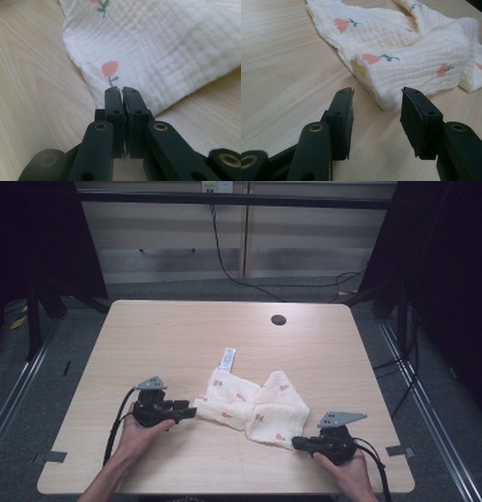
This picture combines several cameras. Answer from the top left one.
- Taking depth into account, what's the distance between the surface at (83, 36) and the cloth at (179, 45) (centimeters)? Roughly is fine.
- Roughly 9cm
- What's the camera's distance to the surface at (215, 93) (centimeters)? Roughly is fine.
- Roughly 11cm
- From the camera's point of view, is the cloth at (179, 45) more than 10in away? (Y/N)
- N
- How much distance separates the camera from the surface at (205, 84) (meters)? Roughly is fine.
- Roughly 0.11m
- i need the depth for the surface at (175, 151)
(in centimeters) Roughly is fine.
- Roughly 6cm
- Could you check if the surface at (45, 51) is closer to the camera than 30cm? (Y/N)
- Y
